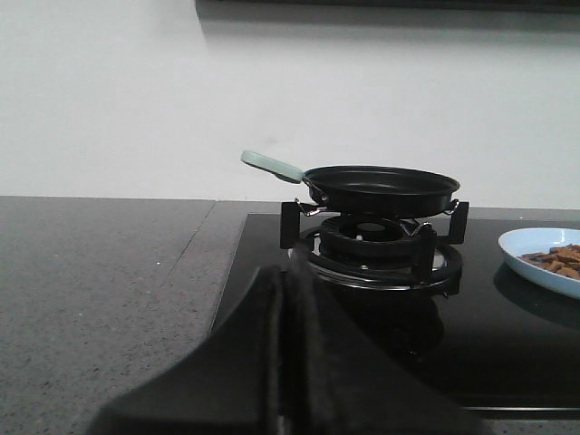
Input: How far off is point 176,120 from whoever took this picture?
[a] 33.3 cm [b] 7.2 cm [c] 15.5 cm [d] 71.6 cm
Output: [d]
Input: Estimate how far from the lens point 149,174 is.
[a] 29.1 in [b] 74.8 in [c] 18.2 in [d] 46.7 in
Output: [a]
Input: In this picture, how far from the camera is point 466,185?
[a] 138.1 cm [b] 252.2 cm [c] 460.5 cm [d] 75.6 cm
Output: [d]
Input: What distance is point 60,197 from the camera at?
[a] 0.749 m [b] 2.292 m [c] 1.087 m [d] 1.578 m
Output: [a]
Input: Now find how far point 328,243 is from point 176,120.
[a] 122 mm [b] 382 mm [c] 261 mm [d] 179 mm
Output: [b]
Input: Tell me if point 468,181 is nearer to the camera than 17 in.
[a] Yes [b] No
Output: [b]
